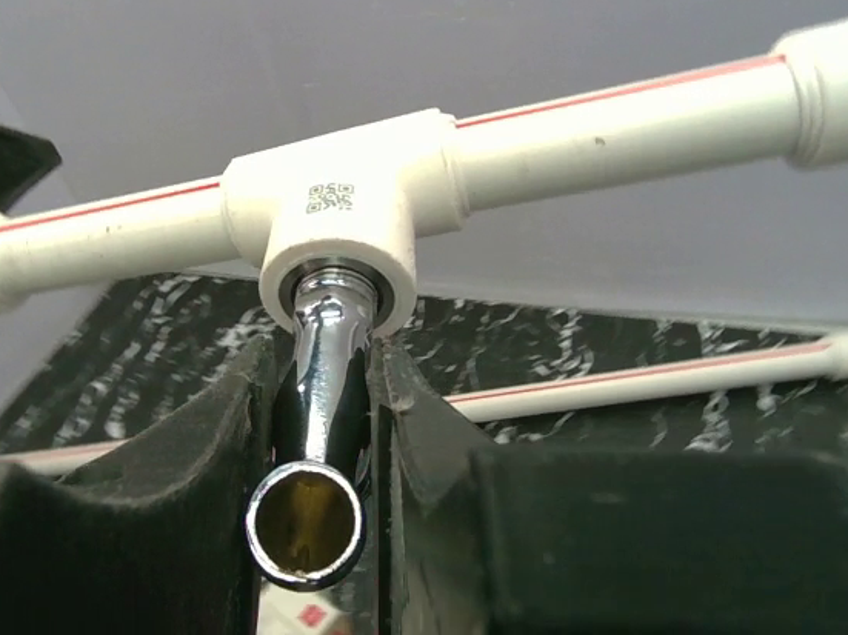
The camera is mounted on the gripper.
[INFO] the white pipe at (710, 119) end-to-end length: 3 inches.
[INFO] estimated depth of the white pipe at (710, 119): 6 inches.
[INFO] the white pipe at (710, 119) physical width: 1 inch.
